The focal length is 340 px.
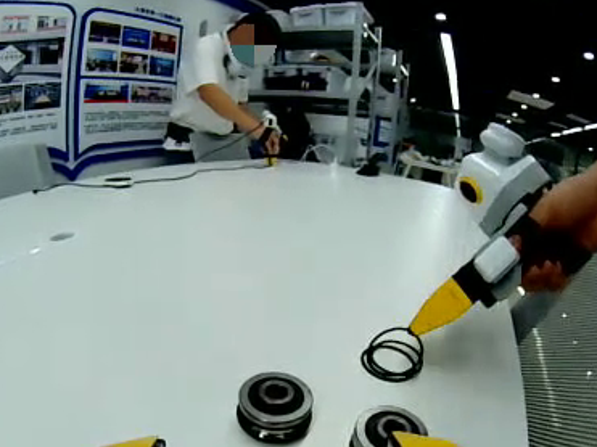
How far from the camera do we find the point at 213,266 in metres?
0.380

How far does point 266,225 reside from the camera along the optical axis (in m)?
0.559

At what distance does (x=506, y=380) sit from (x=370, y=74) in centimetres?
314.0

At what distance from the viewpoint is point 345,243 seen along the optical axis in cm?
50.8

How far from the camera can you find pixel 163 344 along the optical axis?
0.227m

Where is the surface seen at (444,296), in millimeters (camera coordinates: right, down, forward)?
(107, 49, 227)

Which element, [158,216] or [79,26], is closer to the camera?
[158,216]

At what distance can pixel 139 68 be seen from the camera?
224.2 cm

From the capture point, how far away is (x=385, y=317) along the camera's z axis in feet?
0.992

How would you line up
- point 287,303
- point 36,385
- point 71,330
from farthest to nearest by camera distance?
point 287,303, point 71,330, point 36,385

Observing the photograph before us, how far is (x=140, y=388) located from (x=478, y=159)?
1.019 feet

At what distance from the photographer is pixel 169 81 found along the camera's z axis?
2.549 m

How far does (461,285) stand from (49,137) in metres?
2.364

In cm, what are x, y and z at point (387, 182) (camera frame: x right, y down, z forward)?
(35.6, -17.2, 134.3)

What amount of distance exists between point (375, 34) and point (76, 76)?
235.0 cm

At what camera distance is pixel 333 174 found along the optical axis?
1.368 metres

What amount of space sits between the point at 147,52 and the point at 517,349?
9.302 feet

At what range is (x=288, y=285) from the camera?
34.8 centimetres

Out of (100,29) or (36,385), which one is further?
(100,29)

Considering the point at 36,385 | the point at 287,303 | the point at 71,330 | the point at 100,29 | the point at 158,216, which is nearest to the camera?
the point at 36,385

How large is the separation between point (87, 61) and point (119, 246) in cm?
218.7

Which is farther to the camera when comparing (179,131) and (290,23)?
(290,23)

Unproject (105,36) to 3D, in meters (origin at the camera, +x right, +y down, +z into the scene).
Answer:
(-1.301, -1.408, 1.879)
